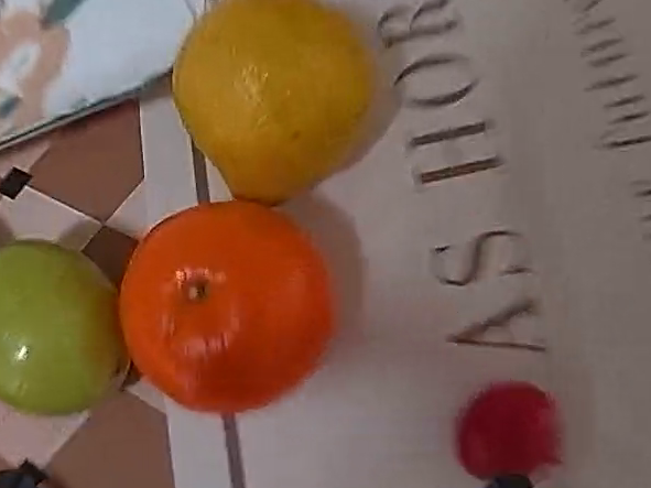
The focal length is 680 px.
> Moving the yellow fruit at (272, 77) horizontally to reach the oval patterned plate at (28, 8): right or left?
Left
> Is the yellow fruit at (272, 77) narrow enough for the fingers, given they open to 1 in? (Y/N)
N
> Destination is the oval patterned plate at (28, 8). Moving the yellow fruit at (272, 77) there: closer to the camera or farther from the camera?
Farther
